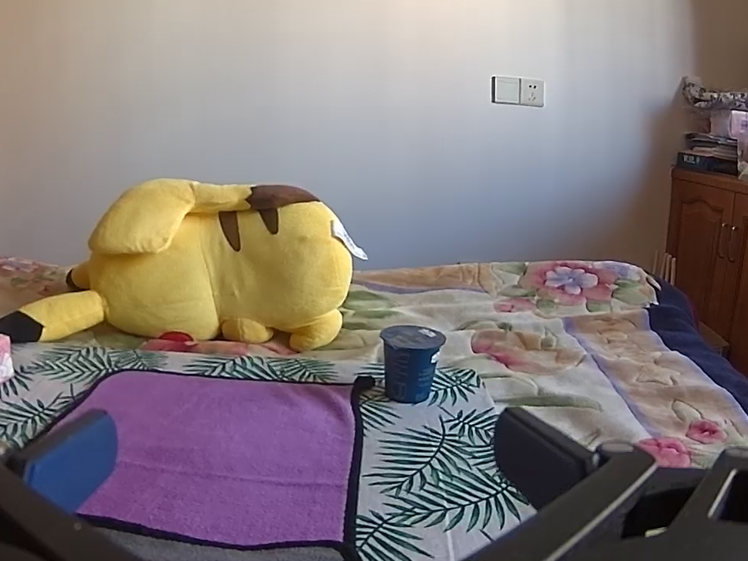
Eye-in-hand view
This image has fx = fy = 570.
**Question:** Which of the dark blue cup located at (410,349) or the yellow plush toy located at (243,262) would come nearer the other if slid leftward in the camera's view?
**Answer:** the dark blue cup

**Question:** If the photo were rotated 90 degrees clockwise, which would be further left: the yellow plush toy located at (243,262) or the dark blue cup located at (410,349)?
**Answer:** the dark blue cup

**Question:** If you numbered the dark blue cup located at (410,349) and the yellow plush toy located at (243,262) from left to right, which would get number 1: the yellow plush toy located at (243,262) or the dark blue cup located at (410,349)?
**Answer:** the yellow plush toy

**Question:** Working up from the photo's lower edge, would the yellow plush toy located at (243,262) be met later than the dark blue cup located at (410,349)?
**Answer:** yes

